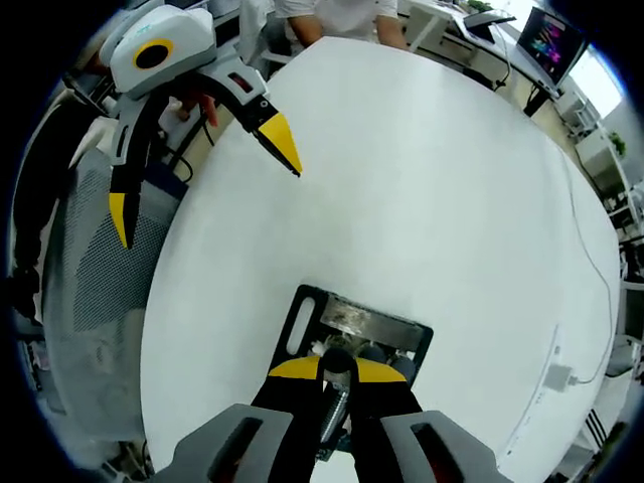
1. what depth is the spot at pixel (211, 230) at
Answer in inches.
8
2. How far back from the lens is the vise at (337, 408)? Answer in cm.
14
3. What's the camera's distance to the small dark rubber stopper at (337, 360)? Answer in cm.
12
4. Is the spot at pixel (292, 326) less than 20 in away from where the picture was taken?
yes
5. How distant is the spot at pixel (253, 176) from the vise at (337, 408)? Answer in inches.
9
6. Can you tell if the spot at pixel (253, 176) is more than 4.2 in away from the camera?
yes
